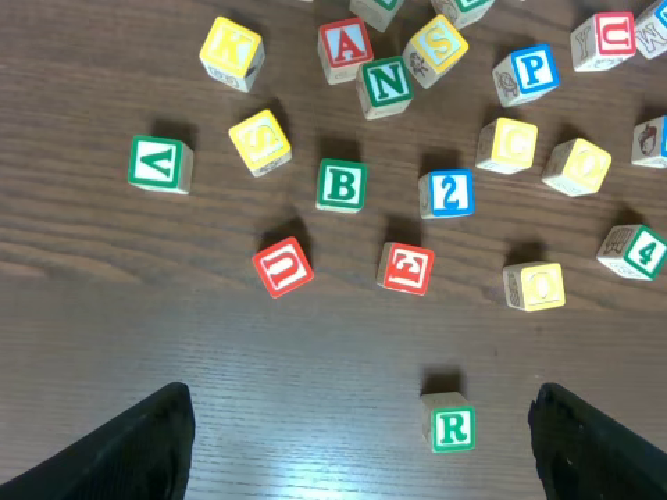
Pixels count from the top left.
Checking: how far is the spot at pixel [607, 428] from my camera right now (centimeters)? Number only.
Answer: 7.0
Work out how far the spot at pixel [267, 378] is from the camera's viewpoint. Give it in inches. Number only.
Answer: 12.6
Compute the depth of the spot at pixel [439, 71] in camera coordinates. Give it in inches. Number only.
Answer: 11.7
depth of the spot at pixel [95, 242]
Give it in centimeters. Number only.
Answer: 31.0
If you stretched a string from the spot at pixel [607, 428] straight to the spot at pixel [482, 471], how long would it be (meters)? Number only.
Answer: 0.303
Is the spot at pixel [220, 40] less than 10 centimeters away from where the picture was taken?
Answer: No.
